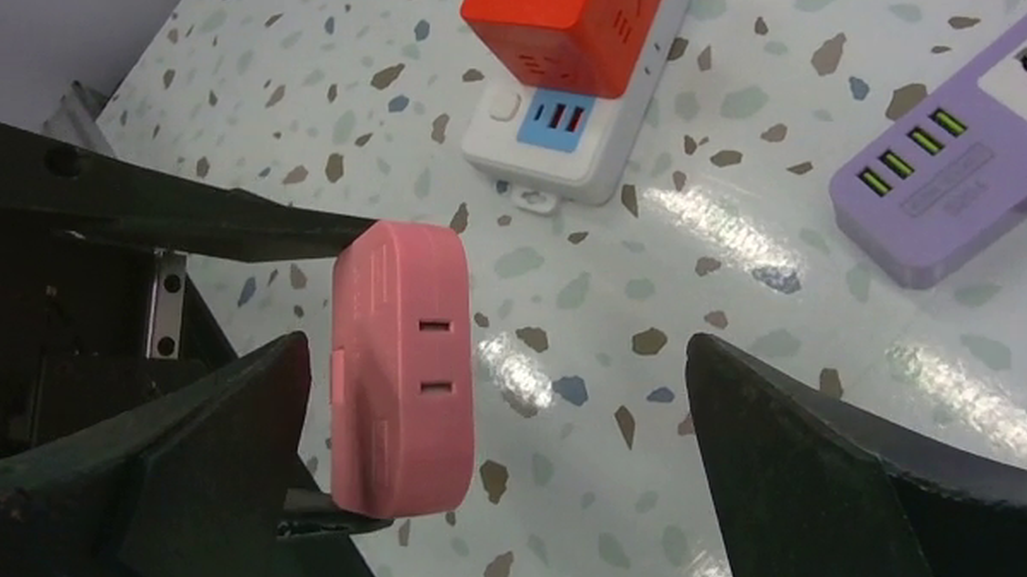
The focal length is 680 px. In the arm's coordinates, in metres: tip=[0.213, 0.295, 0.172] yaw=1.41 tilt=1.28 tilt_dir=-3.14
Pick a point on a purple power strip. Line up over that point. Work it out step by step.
Purple power strip: at (943, 182)
Spot straight below the gripper: (496, 349)
Error right in the picture ≈ 0.104 m
Error up in the picture ≈ 0.075 m
Picture right, in the arm's axes = (cos(yaw), sin(yaw)) = (cos(1.41), sin(1.41)) = (0.160, 0.987)
Picture up, in the arm's axes = (-sin(yaw), cos(yaw)) = (-0.987, 0.160)
Move = error right × picture right + error up × picture up = 0.104 × (0.160, 0.987) + 0.075 × (-0.987, 0.160) = (-0.057, 0.115) m
New position = tip + move = (0.213, 0.295) + (-0.057, 0.115) = (0.156, 0.410) m
Length of the move = √((-0.057)² + 0.115²) = 0.128 m
Lined up to begin with (within 0.02 m)? 0.128 ≥ 0.02, so no
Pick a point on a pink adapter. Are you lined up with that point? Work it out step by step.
Pink adapter: at (399, 360)
Spot straight below the gripper: (496, 349)
Error right in the picture ≈ -0.011 m
Error up in the picture ≈ -0.005 m
Picture right, in the arm's axes = (cos(yaw), sin(yaw)) = (cos(1.41), sin(1.41)) = (0.160, 0.987)
Picture up, in the arm's axes = (-sin(yaw), cos(yaw)) = (-0.987, 0.160)
Move = error right × picture right + error up × picture up = -0.011 × (0.160, 0.987) + (-0.005) × (-0.987, 0.160) = (0.003, -0.012) m
New position = tip + move = (0.213, 0.295) + (0.003, -0.012) = (0.216, 0.283) m
Length of the move = √(0.003² + (-0.012)²) = 0.012 m
Lined up (within 0.02 m)? 0.012 < 0.02, so yes
